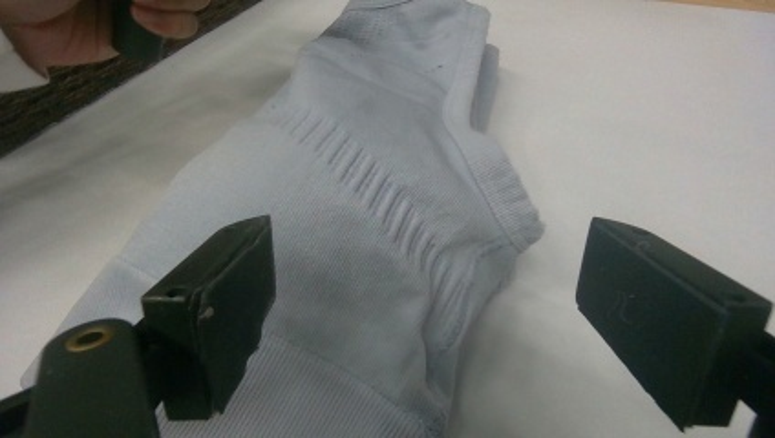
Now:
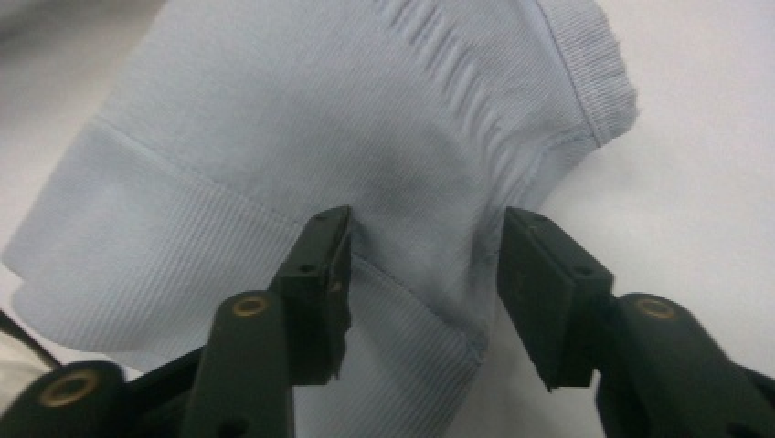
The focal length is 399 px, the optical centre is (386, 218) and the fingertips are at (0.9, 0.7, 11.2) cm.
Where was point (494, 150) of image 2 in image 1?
[432, 262]
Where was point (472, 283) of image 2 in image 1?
[428, 375]
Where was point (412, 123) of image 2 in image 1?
[361, 248]
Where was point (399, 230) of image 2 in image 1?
[359, 335]
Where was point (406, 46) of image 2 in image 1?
[352, 193]
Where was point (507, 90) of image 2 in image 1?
[436, 216]
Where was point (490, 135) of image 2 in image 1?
[428, 251]
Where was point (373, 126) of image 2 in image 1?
[331, 253]
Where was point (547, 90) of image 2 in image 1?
[469, 213]
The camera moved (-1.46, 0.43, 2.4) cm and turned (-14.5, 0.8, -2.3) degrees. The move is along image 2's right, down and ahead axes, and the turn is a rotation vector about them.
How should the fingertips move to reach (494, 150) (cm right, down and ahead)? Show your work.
Same point in image 1: (432, 262)
Lens distortion: small
With the camera's turn undone = (432, 262) rotated by (14.5, -0.8, 2.3) degrees = (427, 162)
Parallax in x = 427 - 494 = -67 px
Pixels from centre = 427 - 386 = 41 px
Depth = (focal length * move right - pixels from centre * move ahead) / parallax = (399 * (-1.46) - 41 * 2.4) / (-67) = (-582.54 - 98.4) / (-67) = -680.94 / (-67) = 10.2 cm
Right of the camera = (x - centre x) * depth / focal length = (494 - 386) * 10.2 / 399 = 2.8 cm
Down from the camera = (y - centre y) * depth / focal length = (150 - 218) * 10.2 / 399 = -1.7 cm
From the fingertips = (right, down, depth) - fingertips = (2.8, -1.7, 10.2) - (0.9, 0.7, 11.2) = (1.9, -2.4, -1.0) cm
Between the fingers? no
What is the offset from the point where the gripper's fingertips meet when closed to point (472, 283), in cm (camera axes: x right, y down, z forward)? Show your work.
Same point in image 1: (428, 375)
Lens distortion: small
With the camera's turn undone = (428, 375) rotated by (14.5, -0.8, 2.3) degrees = (416, 268)
Parallax in x = 416 - 472 = -56 px
Pixels from centre = 416 - 386 = 30 px
Depth = (focal length * move right - pixels from centre * move ahead) / parallax = (399 * (-1.46) - 30 * 2.4) / (-56) = (-582.54 - 72) / (-56) = -654.54 / (-56) = 11.7 cm
Right of the camera = (x - centre x) * depth / focal length = (472 - 386) * 11.7 / 399 = 2.5 cm
Down from the camera = (y - centre y) * depth / focal length = (283 - 218) * 11.7 / 399 = 1.9 cm
From the fingertips = (right, down, depth) - fingertips = (2.5, 1.9, 11.7) - (0.9, 0.7, 11.2) = (1.6, 1.2, 0.5) cm
Between the fingers? maybe
